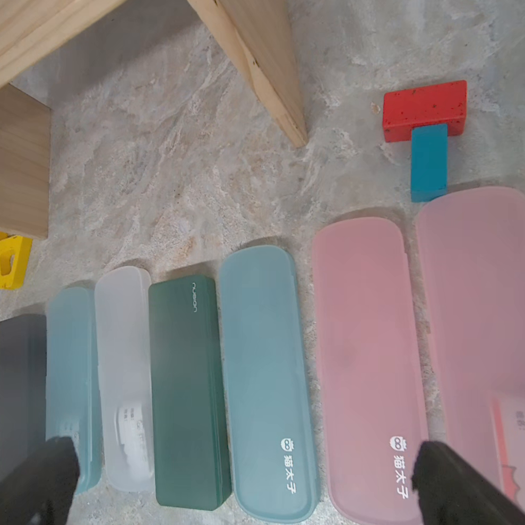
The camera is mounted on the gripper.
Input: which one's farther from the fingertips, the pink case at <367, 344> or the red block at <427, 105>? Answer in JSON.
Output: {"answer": "red block"}
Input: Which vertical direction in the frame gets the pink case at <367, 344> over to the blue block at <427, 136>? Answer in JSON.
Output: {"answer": "up"}
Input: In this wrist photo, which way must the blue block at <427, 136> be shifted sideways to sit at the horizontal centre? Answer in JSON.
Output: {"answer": "left"}
